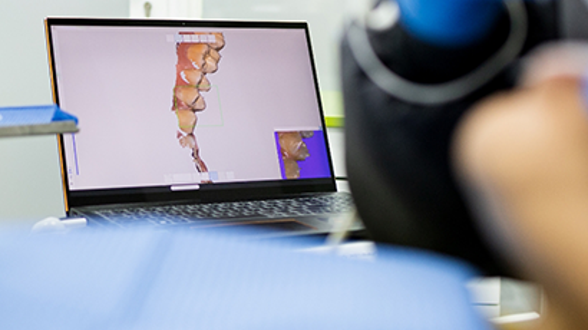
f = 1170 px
Checking: how far is the laptop at (194,124) from the laptop keyboard at (230,210) (meters)?
Going straight from the laptop at (194,124) to the laptop keyboard at (230,210) covers 0.13 metres.

Is the breadth of the laptop at (194,124) smaller than 0.2 metres?
no

Give me the longest visible dimension of the laptop keyboard at (230,210). [meters]
The longest side of the laptop keyboard at (230,210) is approximately 0.32 metres.

